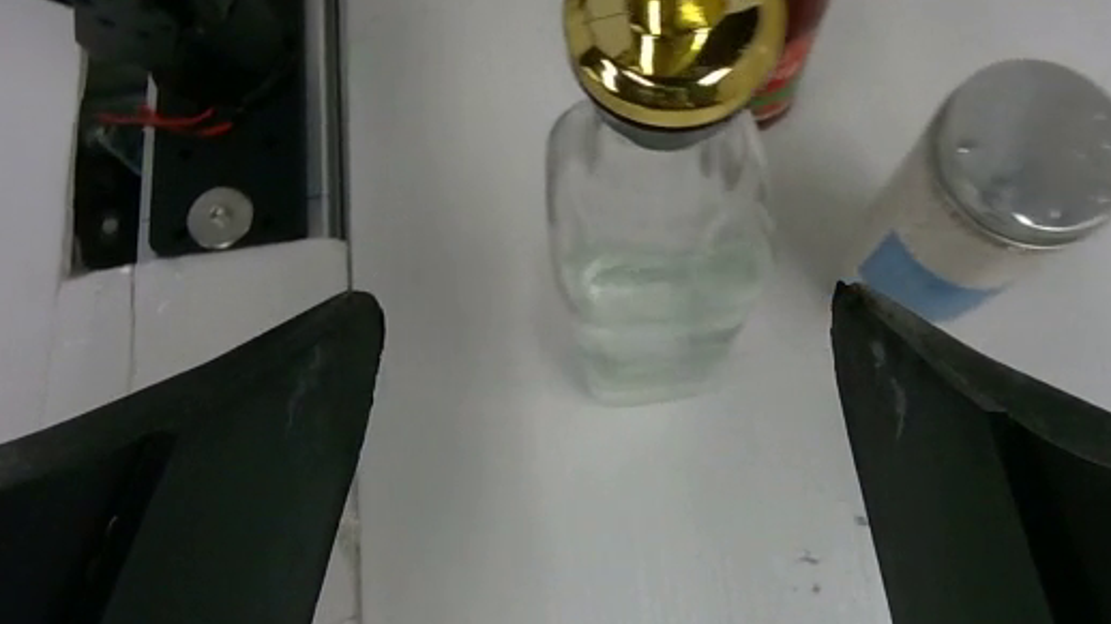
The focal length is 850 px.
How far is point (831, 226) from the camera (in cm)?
39.5
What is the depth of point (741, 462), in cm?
35.7
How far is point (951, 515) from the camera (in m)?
0.095
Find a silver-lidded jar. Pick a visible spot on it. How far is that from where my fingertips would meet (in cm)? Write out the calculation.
Where the fingertips would meet: pixel (605, 307), depth: about 14.9 cm
Silver-lidded jar: pixel (1024, 164), depth: about 24.7 cm
Ahead = object depth - fingertip depth = 24.7 - 14.9 = 9.8 cm
Right of the fingertips: about 11.9 cm
Down from the fingertips: about -2.9 cm
Straight-line distance = sqrt(ahead^2 + right^2 + down^2) = sqrt(9.8^2 + 11.9^2 + (-2.9)^2) = 15.7 cm
